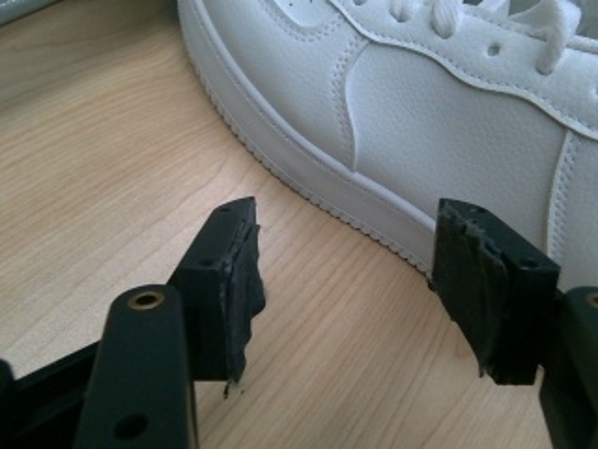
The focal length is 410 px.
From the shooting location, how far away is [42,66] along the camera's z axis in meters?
0.173

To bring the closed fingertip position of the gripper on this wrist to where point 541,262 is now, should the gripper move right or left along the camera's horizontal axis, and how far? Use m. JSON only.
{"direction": "right", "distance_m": 0.033}

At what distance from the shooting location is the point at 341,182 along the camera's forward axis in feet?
0.526

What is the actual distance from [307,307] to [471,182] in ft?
0.252

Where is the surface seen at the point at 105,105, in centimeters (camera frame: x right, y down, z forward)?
(-8.2, -5.1, 17.3)

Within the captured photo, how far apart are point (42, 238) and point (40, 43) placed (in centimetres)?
9.1

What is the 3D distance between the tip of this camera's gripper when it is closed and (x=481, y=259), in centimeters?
3.9

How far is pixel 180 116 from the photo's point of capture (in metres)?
0.180

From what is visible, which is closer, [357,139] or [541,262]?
[541,262]

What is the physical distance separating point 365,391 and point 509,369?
3.34 inches

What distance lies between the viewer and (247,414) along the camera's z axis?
0.463 feet

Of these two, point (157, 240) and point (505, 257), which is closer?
point (505, 257)

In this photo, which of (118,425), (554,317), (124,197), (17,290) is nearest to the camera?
(118,425)

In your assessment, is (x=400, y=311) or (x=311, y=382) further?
(x=400, y=311)

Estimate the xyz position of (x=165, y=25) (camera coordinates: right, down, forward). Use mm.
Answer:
(-65, -97, 199)

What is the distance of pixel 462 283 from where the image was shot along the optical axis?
91 millimetres

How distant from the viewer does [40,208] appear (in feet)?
0.494

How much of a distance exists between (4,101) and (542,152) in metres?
0.197

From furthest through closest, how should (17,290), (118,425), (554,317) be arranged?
(17,290) → (554,317) → (118,425)

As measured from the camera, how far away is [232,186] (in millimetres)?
174

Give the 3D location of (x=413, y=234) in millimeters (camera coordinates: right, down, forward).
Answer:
(46, 4, 161)

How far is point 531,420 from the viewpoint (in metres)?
0.167

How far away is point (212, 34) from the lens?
0.541 ft

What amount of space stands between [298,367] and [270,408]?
0.017 metres

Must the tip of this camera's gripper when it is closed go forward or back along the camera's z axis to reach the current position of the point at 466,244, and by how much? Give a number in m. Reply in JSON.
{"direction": "back", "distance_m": 0.023}

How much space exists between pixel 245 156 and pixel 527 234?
116mm

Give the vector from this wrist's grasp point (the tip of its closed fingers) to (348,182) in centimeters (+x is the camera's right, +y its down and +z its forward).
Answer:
(0.7, -1.8, 4.7)
